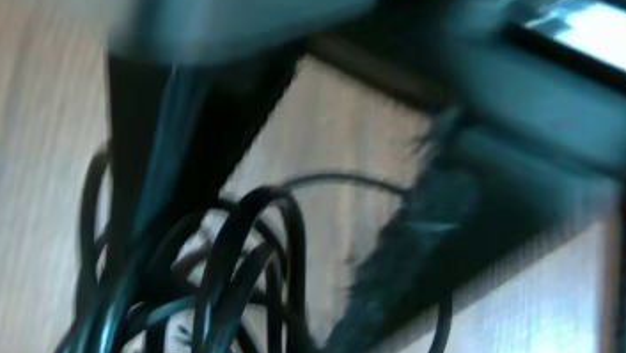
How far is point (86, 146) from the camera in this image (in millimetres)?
426

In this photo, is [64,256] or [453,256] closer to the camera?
[453,256]

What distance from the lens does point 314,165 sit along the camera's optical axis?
1.469ft

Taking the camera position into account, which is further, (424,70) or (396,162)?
(396,162)

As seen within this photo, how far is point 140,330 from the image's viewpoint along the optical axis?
0.113 m

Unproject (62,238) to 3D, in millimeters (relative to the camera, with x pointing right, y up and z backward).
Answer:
(-185, -46, -403)

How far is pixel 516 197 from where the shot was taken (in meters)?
0.082

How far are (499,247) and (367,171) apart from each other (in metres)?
0.368

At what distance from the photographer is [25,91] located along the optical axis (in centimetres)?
43.2

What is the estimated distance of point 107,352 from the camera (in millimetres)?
108

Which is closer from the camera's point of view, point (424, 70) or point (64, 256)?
point (424, 70)

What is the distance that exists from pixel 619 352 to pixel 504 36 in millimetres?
421

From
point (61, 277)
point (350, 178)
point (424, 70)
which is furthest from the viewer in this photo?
point (350, 178)

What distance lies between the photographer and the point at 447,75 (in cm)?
8.3

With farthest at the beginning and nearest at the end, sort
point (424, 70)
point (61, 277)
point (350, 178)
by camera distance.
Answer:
point (350, 178), point (61, 277), point (424, 70)

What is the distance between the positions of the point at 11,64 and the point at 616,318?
494mm

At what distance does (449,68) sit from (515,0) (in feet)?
0.038

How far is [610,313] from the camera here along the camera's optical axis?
1.466ft

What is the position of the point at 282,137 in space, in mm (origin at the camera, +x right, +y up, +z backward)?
(-25, 30, -450)

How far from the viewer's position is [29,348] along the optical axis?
37.7cm

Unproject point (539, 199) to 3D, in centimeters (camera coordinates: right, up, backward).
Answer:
(2.9, -0.3, -8.1)

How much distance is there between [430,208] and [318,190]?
1.163 feet

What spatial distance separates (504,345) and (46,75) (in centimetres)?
39.9
